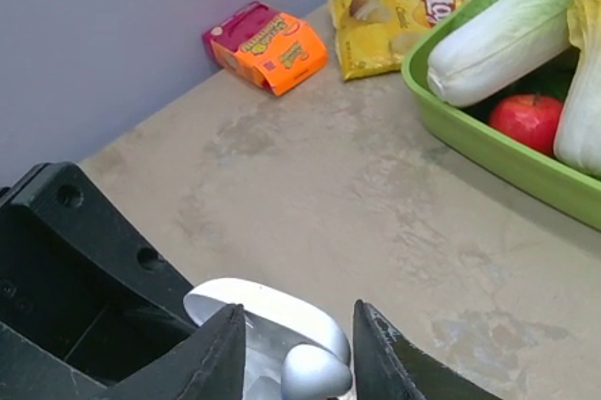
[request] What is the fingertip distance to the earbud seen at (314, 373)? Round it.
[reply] 0.02 metres
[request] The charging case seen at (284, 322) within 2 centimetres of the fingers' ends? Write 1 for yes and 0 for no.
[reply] 1
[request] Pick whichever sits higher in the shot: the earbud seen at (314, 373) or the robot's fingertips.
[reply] the robot's fingertips
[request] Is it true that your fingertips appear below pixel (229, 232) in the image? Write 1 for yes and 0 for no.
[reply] 1
